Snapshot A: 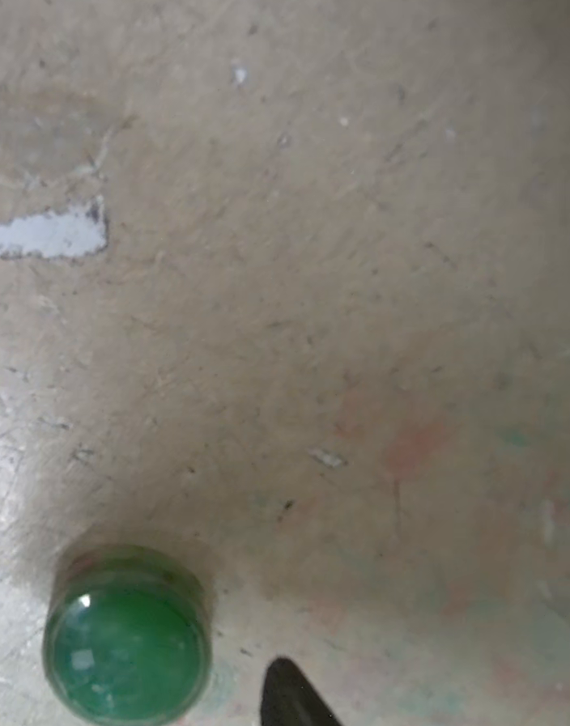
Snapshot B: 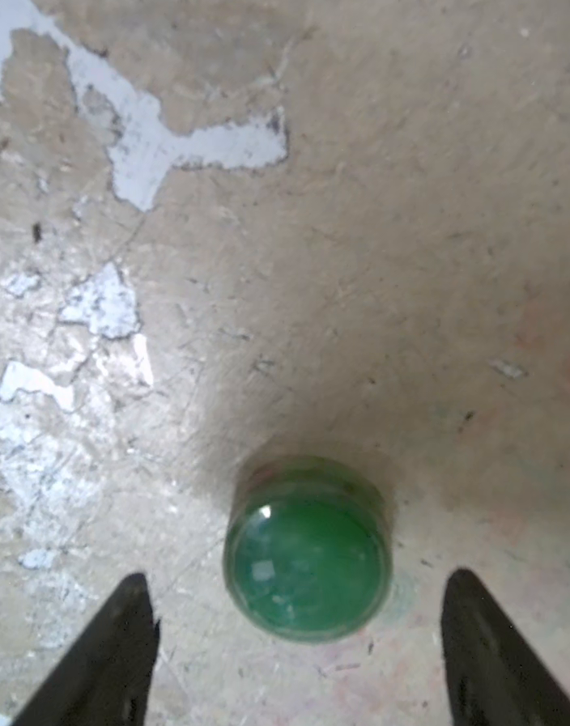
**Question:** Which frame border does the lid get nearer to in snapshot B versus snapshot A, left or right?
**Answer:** Right

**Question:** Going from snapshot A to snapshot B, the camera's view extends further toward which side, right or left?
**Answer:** Left

